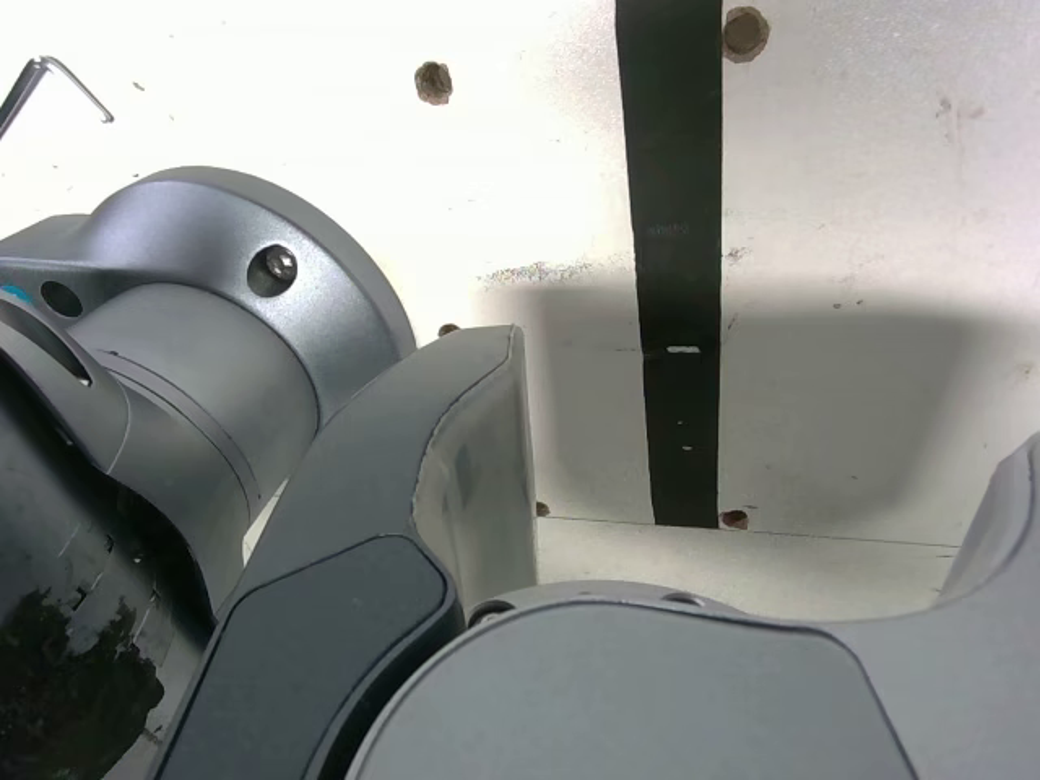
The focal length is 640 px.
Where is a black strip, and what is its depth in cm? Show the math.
Location: (680, 244)
Opposite edges: (636, 264), (721, 263)
Span in pixels = sqrt((721 - 636)^2 + (264 - 263)^2) = 85 px
Actual span ≈ 1.9 cm
Depth = focal length * actual span / span in pixels = 640 * 1.9 / 85 = 14.3 cm
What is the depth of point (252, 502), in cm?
15.1
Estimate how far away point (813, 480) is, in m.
0.181
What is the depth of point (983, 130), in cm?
12.0
